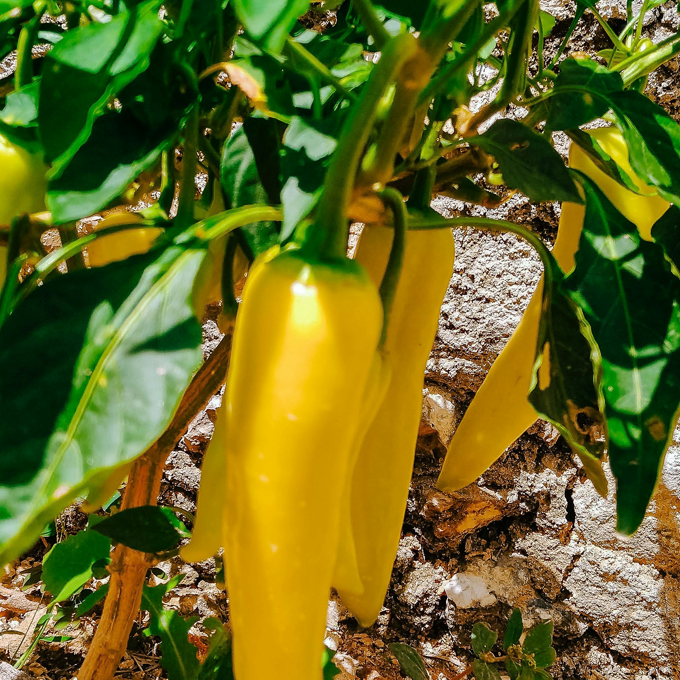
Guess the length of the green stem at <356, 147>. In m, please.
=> Around 0.054 m, longest side.
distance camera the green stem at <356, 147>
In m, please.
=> Somewhere near 0.243 m.
